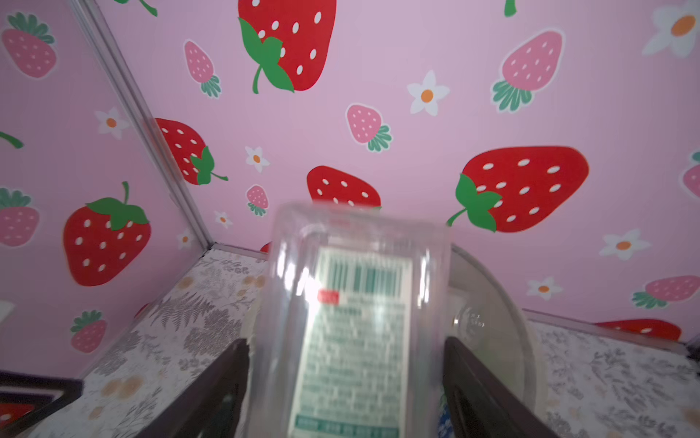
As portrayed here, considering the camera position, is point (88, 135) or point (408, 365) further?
point (88, 135)

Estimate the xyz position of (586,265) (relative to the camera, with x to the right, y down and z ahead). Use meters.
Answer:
(0.451, 0.091, 0.459)

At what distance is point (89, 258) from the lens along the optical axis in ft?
1.761

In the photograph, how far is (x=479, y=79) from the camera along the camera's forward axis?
36.0 centimetres

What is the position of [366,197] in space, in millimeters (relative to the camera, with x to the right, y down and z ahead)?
(46, -33, 537)

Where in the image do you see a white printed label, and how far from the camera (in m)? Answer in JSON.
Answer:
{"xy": [352, 322], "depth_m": 0.083}

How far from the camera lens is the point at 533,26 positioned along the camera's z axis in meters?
0.312

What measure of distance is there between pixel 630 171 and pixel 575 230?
11.3 cm

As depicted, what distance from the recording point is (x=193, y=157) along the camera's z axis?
25.10 inches

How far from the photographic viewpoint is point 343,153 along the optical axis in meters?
0.500

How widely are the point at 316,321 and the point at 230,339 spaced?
0.563m

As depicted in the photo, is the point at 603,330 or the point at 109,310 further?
the point at 109,310

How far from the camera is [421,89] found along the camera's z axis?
391 millimetres

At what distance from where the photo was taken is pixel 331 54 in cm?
40.6

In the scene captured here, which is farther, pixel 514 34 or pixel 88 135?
pixel 88 135

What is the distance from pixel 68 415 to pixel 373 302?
0.712 meters

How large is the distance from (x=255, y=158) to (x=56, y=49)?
38.4 cm

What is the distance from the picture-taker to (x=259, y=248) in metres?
0.761
